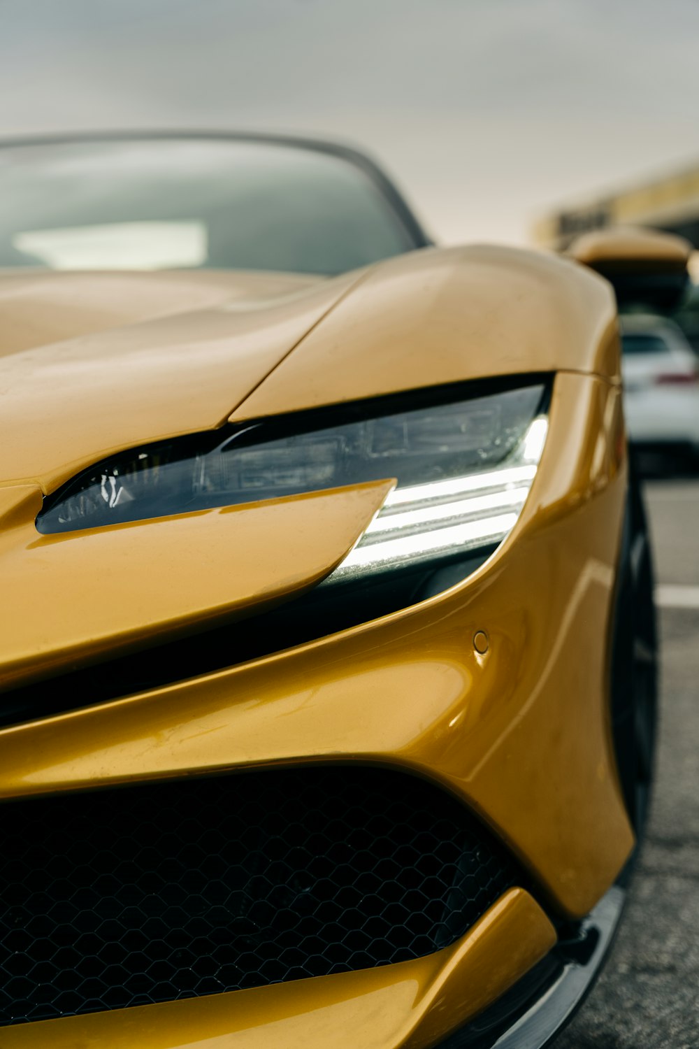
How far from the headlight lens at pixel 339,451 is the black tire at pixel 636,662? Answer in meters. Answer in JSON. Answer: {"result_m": 0.7}
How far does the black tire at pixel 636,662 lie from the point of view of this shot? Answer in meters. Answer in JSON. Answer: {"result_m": 2.1}
